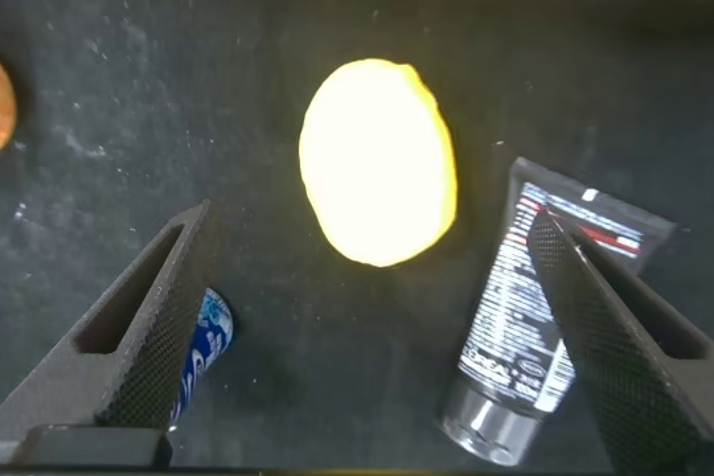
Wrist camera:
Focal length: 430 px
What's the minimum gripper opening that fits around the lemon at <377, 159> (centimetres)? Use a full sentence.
The estimated width of the lemon at <377, 159> is 5.7 centimetres.

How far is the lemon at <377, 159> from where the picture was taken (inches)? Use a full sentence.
The depth of the lemon at <377, 159> is 5.9 inches.

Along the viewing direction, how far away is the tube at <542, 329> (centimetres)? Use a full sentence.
The depth of the tube at <542, 329> is 18.3 centimetres.

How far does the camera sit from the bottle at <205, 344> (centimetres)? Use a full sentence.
In this image, the depth of the bottle at <205, 344> is roughly 20.7 centimetres.

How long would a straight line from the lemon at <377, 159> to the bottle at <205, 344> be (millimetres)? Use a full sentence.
Measured in 3D, the distance from the lemon at <377, 159> to the bottle at <205, 344> is 124 millimetres.

